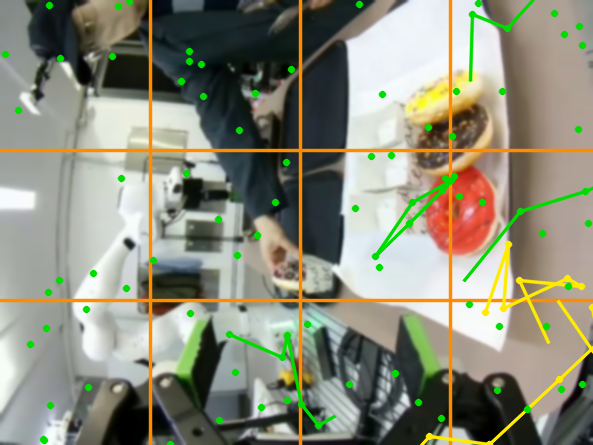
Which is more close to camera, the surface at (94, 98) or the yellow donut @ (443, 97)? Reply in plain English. The yellow donut @ (443, 97), by the look of it.
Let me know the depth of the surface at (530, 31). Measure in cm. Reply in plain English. Roughly 23.3 centimetres.
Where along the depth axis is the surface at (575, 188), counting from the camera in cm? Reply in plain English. 21.5 centimetres or so.
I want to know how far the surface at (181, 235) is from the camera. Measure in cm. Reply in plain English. Around 380.0 centimetres.
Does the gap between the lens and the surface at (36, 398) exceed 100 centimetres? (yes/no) Yes.
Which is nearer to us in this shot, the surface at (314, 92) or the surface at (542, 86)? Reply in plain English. The surface at (542, 86) is closer.
